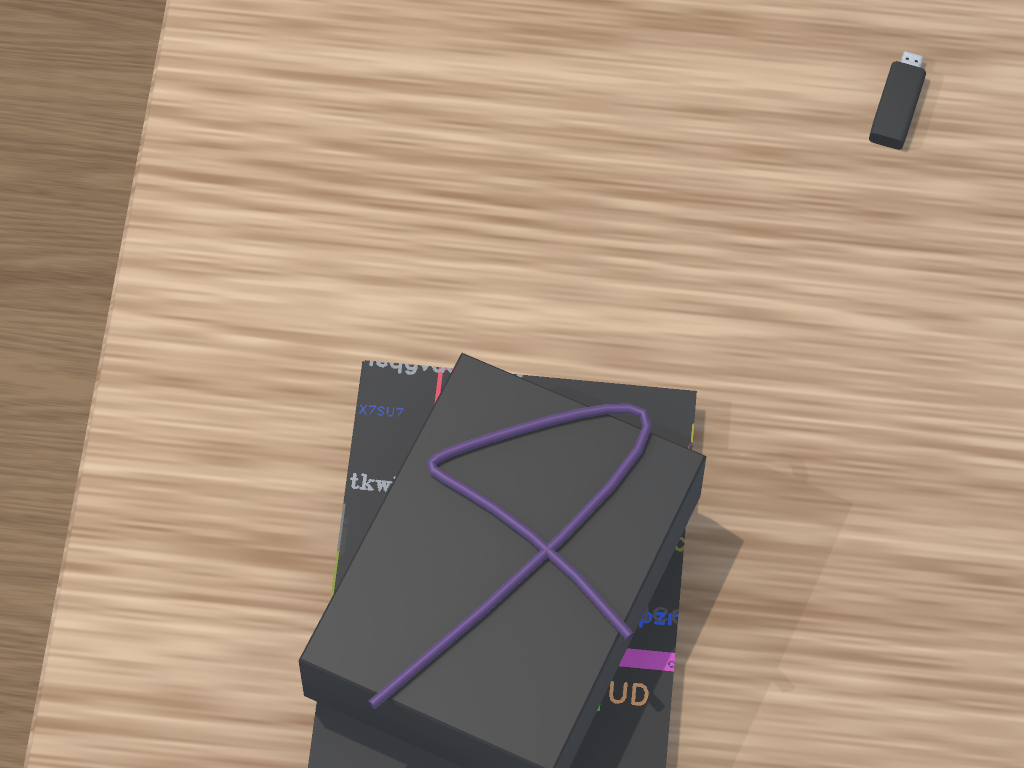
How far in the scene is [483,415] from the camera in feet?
3.65

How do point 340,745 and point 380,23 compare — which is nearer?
point 340,745

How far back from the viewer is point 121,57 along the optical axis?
208.2 cm

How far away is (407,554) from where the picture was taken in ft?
3.57

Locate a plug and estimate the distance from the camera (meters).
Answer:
(898,101), 1.217 meters

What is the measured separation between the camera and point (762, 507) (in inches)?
45.30

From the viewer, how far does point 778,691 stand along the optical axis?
1.12 meters

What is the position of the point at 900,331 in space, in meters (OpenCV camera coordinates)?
(0.146, -0.020, 1.182)

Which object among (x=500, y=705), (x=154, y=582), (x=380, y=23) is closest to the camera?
(x=500, y=705)

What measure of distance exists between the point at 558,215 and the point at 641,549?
16.9 cm

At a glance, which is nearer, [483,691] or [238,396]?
[483,691]

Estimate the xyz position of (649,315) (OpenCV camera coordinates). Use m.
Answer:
(0.052, -0.026, 1.185)

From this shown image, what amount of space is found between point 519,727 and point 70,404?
95.8 cm

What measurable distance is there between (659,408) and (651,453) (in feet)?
0.17

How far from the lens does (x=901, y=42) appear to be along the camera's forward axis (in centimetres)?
123.8

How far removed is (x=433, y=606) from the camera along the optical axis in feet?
3.54

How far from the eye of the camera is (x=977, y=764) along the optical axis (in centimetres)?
110.8

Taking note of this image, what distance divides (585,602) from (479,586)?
0.04m
